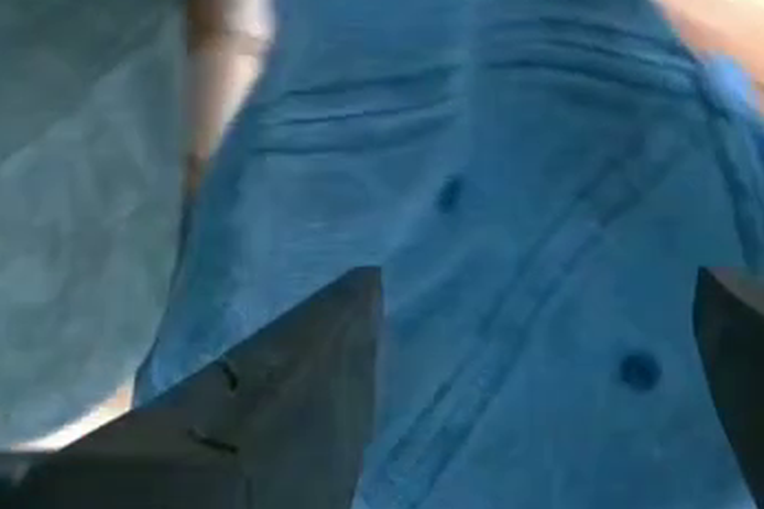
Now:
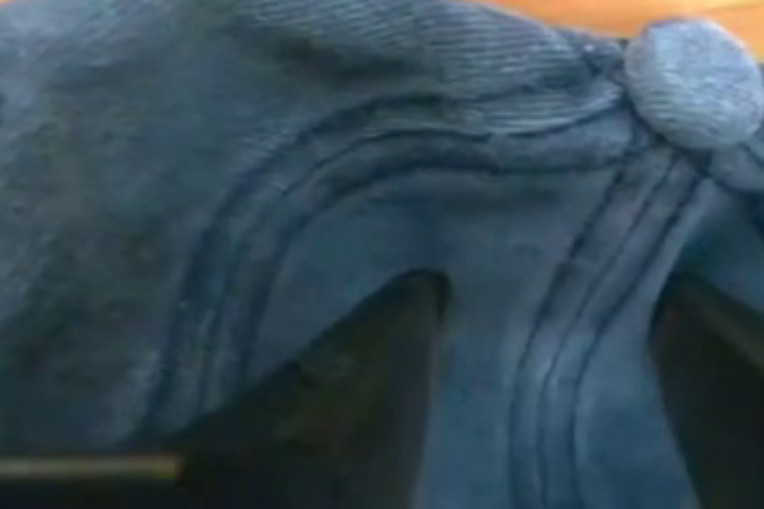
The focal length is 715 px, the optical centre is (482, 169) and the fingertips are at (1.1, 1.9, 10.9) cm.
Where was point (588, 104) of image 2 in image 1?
[676, 61]
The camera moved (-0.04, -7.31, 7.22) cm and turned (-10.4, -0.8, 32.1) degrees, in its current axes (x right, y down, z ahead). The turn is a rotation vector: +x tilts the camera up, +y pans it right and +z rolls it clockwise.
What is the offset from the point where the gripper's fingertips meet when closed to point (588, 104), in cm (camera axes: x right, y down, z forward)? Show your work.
Same point in image 1: (676, 61)
Lens distortion: small
Corrected for the turn = (676, 61) rotated by (10.4, 0.8, -32.1) degrees = (568, -168)
Parallax in y = -168 - 104 = -272 px
Pixels from centre = -168 - 169 = -337 px
Depth = (focal length * move down - pixels from centre * move ahead) / parallax = (715 * (-7.31) - (-337) * 7.22) / (-272) = (-5226.65 - (-2433.14)) / (-272) = -2793.51 / (-272) = 10.3 cm
Right of the camera = (x - centre x) * depth / focal length = (588 - 482) * 10.3 / 715 = 1.5 cm
Down from the camera = (y - centre y) * depth / focal length = (104 - 169) * 10.3 / 715 = -0.9 cm
Offset = (right, down, depth) - fingertips = (1.5, -0.9, 10.3) - (1.1, 1.9, 10.9) = (0.4, -2.8, -0.6) cm
If I closed now, would that point be between the fingertips? no
